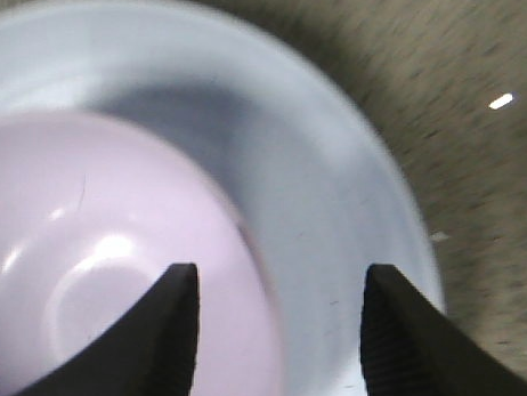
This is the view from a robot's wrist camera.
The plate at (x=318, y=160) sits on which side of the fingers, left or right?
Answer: right
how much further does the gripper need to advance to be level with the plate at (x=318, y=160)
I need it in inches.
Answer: 3
